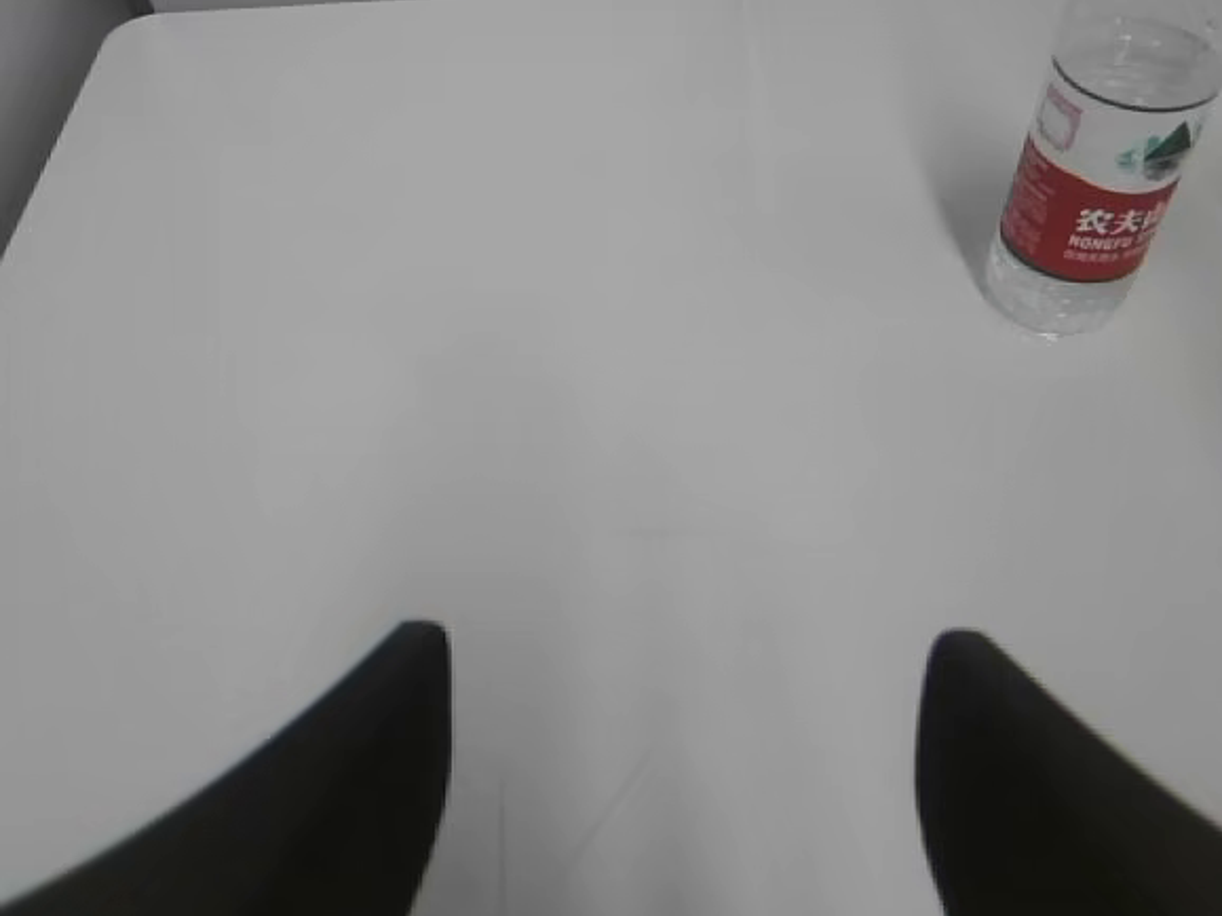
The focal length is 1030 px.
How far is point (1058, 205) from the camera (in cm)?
41.5
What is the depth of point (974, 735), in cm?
10.1
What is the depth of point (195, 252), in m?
0.509
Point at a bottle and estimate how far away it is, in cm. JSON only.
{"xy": [1098, 180], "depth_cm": 39.8}
